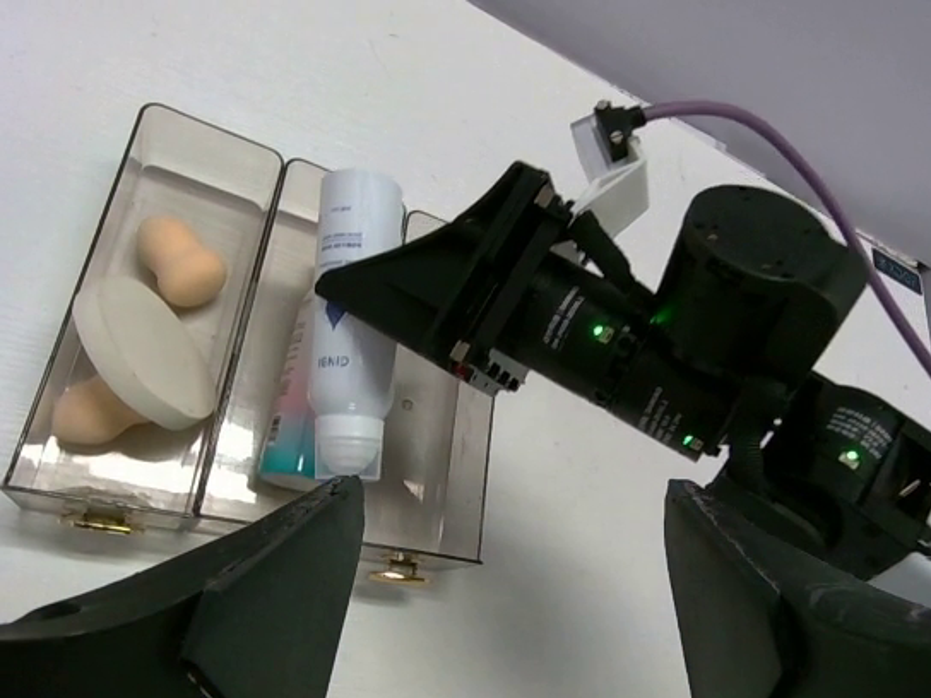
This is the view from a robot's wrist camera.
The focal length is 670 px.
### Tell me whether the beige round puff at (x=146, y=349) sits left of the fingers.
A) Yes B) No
A

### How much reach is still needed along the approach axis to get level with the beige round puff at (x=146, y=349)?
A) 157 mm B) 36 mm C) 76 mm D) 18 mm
A

